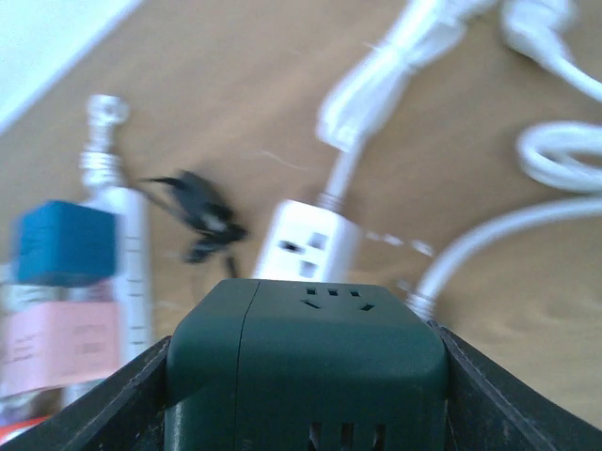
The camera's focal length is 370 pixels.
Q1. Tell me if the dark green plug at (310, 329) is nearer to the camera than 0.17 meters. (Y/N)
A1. Y.

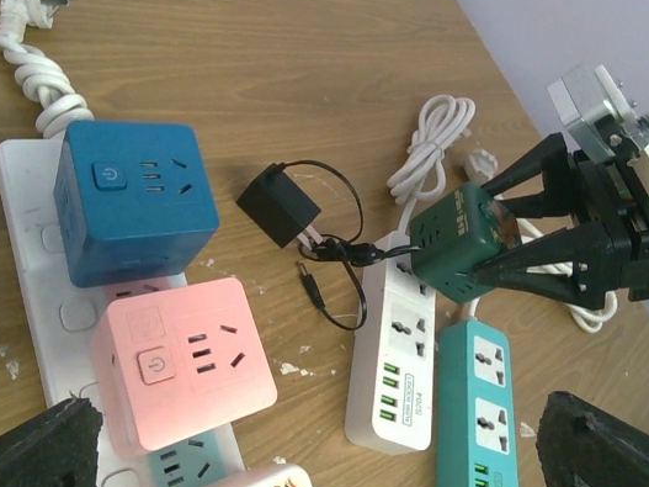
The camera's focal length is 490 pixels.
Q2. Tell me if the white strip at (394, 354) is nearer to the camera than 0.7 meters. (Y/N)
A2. Y.

